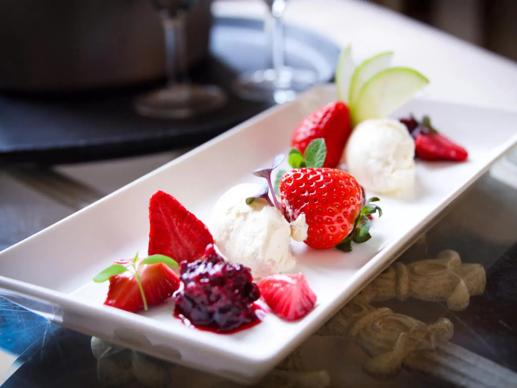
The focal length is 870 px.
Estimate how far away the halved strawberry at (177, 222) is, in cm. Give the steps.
Endpoints: (178, 201), (178, 263)
Physical size ≈ 2.8 cm
Apparent size = 263 − 201 = 62 px
Depth = focal length × physical size / apparent size = 870 × 2.8 / 62 = 39.3 cm
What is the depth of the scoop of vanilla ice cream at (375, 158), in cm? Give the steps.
Endpoints: (386, 118), (386, 196)
Physical size ≈ 4.2 cm
Apparent size = 196 − 118 = 78 px
Depth = focal length × physical size / apparent size = 870 × 4.2 / 78 = 46.8 cm
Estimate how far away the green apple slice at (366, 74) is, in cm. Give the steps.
Endpoints: (393, 51), (347, 100)
Physical size ≈ 4.0 cm
Apparent size = √((393 − 347)² + (100 − 51)²) = 67 px
Depth = focal length × physical size / apparent size = 870 × 4.0 / 67 = 51.9 cm
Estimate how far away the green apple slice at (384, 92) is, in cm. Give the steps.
Endpoints: (354, 125), (422, 74)
Physical size ≈ 5.0 cm
Apparent size = √((422 − 354)² + (125 − 74)²) = 85 px
Depth = focal length × physical size / apparent size = 870 × 5.0 / 85 = 51.2 cm
